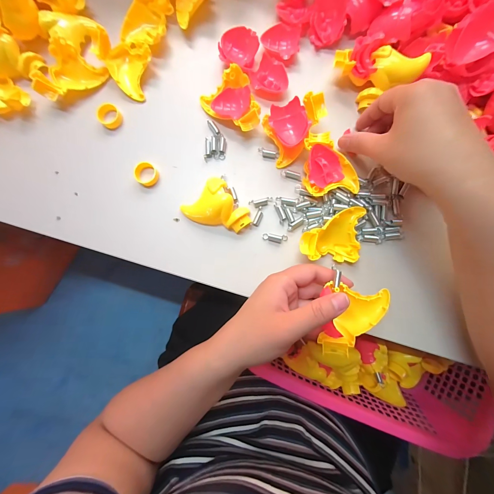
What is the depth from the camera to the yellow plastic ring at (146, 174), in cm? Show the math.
Edge pixels: (146, 161), (146, 187)
Actual span across the line of sight: about 3.0 cm
Apparent span = 187 - 161 = 26 px
Focal length: about 240 px
Distance = focal length * actual span / apparent span = 240 * 3.0 / 26 = 27.7 cm
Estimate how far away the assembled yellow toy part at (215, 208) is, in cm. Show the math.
Edge pixels: (207, 180), (251, 223)
Actual span across the line of sight: about 6.9 cm
Apparent span = sqrt((251 - 207)^2 + (223 - 180)^2) = 62 px
Distance = focal length * actual span / apparent span = 240 * 6.9 / 62 = 26.7 cm
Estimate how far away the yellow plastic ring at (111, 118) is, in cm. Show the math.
Edge pixels: (100, 105), (118, 128)
Actual span across the line of sight: about 3.4 cm
Apparent span = sqrt((118 - 100)^2 + (128 - 105)^2) = 29 px
Distance = focal length * actual span / apparent span = 240 * 3.4 / 29 = 28.1 cm
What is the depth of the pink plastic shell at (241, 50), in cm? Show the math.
Edge pixels: (242, 26), (242, 68)
Actual span across the line of sight: about 4.9 cm
Apparent span = 68 - 26 = 42 px
Distance = focal length * actual span / apparent span = 240 * 4.9 / 42 = 28.0 cm
